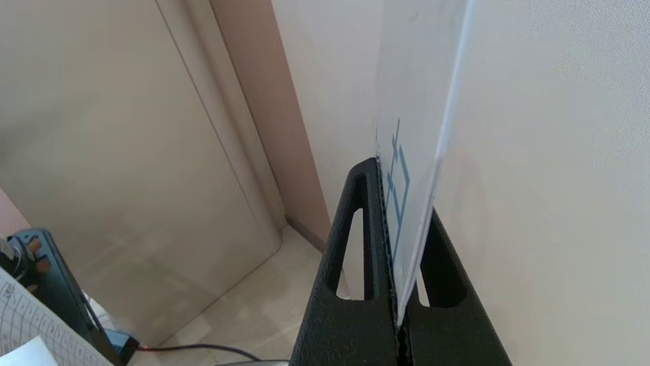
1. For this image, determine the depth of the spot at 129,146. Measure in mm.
818 millimetres
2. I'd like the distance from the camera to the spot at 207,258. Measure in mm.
1062 millimetres
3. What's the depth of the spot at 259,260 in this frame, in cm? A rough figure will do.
119 centimetres
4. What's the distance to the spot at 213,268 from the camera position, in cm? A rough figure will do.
108 centimetres
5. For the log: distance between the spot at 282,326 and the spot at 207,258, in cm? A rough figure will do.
25 centimetres
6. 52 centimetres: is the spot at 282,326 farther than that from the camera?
yes
